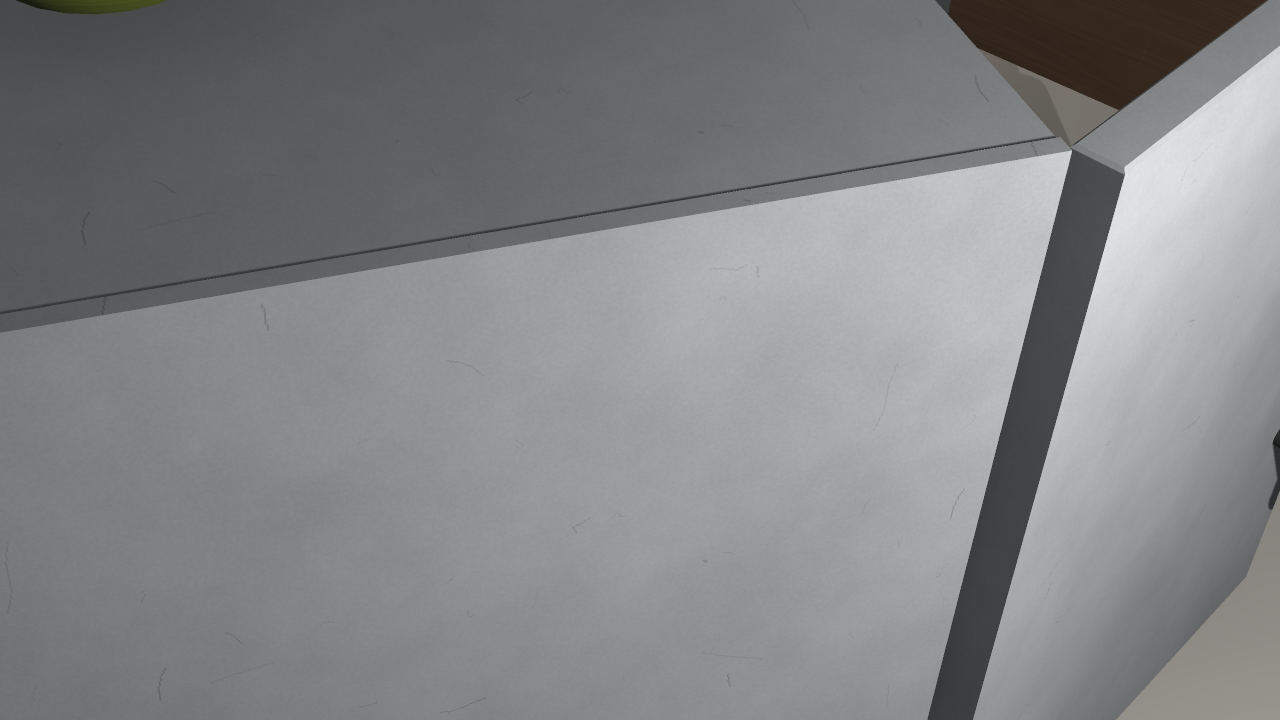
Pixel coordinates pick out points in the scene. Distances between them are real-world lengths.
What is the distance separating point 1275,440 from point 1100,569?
0.130m

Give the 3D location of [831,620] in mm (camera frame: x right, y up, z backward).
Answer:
(49, -67, -503)

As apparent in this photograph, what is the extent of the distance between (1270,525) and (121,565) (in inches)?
20.12

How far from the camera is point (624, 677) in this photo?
0.488 m

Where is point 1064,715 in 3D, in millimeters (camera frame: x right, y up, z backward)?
(135, -113, -624)

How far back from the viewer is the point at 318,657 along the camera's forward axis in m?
0.443

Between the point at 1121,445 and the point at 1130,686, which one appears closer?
the point at 1121,445

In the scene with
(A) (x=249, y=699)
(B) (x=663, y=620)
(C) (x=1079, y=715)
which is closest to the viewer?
(A) (x=249, y=699)

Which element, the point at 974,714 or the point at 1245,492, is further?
the point at 1245,492

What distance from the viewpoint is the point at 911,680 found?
534mm

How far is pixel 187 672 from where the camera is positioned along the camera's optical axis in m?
0.431

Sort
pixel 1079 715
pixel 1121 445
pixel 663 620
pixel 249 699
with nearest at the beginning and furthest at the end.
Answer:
pixel 249 699 < pixel 663 620 < pixel 1121 445 < pixel 1079 715

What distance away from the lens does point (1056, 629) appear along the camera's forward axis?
1.847 feet

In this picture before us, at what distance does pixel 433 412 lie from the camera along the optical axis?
16.01 inches

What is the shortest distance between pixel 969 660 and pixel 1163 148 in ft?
0.536

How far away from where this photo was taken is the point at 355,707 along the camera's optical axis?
459 mm

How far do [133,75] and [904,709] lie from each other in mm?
269

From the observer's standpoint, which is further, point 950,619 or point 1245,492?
point 1245,492

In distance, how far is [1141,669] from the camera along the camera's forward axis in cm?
68.0

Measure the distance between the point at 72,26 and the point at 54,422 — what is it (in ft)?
0.349

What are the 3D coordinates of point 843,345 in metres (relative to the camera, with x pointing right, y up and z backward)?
(0.045, 0.003, -0.437)

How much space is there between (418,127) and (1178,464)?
275 millimetres

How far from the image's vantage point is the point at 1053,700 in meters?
0.602
